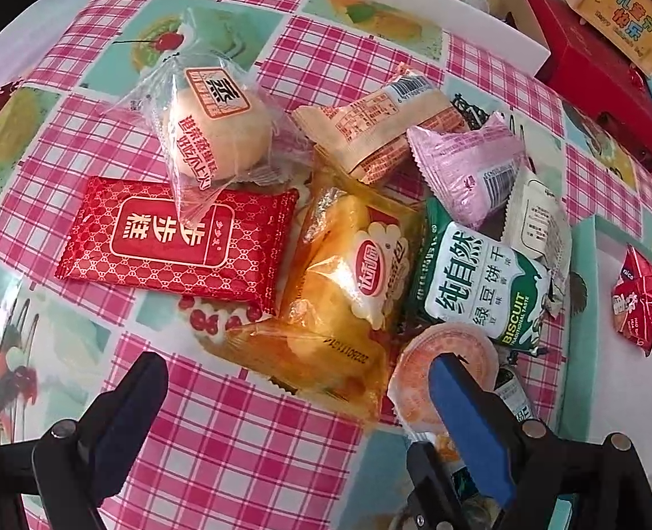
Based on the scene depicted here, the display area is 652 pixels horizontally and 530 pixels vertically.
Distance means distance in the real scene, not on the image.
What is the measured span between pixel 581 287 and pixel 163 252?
25.4cm

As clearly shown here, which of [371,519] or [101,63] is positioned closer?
[371,519]

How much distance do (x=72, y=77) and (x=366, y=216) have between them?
0.234m

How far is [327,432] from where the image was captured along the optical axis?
150 millimetres

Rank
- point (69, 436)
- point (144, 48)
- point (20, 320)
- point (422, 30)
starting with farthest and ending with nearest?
point (422, 30) > point (144, 48) > point (20, 320) > point (69, 436)

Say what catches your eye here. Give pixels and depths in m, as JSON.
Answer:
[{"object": "yellow bread pack", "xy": [349, 268], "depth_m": 0.125}, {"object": "bun", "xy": [212, 131], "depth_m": 0.137}, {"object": "jelly cup", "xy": [417, 368], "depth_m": 0.130}, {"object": "red cake pack", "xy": [178, 240], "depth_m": 0.153}]

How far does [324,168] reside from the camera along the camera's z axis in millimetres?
175

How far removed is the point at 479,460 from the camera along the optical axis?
2.98 inches

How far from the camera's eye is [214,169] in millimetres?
141

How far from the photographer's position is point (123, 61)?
0.187 m

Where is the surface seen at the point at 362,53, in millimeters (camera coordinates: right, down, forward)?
(30, -153, 221)

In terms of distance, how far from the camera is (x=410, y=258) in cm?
14.4

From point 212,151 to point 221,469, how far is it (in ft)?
0.466

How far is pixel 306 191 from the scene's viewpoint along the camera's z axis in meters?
0.188

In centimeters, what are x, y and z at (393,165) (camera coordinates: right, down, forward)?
(3.6, -5.1, 17.5)

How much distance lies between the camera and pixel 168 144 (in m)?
0.136

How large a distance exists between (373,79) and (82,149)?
0.648ft

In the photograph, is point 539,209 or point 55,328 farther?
point 539,209
